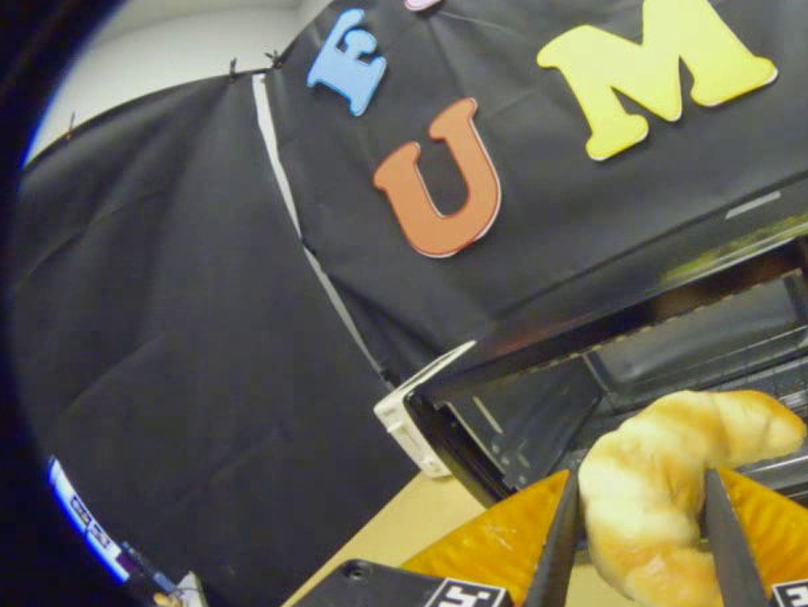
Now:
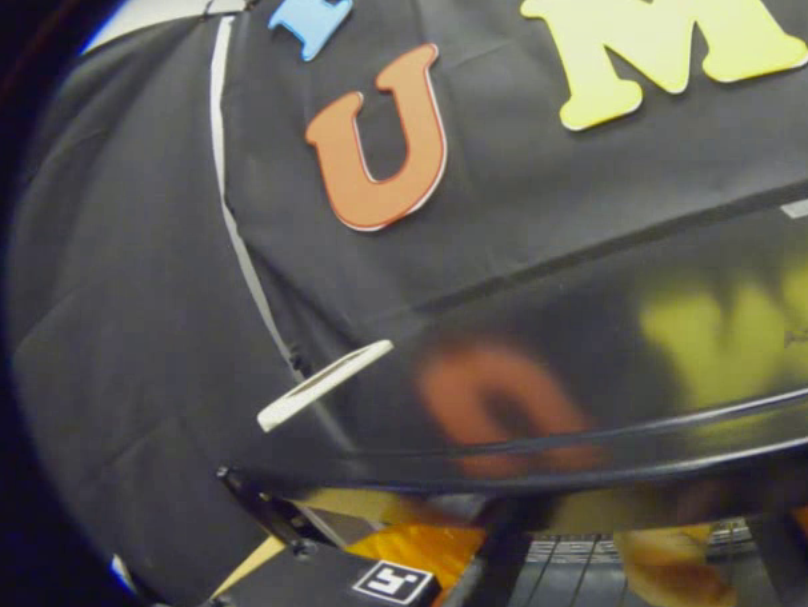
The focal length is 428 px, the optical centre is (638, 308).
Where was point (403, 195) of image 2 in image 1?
[469, 226]
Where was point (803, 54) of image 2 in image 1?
[771, 71]
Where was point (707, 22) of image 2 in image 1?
[689, 55]
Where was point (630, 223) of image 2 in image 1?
[654, 228]
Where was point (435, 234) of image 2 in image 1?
[499, 254]
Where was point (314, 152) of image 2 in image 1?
[384, 196]
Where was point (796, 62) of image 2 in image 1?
[766, 79]
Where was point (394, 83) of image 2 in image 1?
[444, 133]
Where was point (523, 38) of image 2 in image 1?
[544, 85]
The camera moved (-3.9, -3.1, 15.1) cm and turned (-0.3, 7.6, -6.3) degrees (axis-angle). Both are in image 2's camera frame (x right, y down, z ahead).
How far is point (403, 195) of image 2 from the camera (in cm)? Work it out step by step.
Match in image 1: (469, 226)
Lens distortion: too large to triangulate
Depth by eye ≈ 58.0 cm
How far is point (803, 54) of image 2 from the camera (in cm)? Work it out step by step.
Match in image 1: (771, 71)
Lens distortion: too large to triangulate
Depth by eye ≈ 45.5 cm
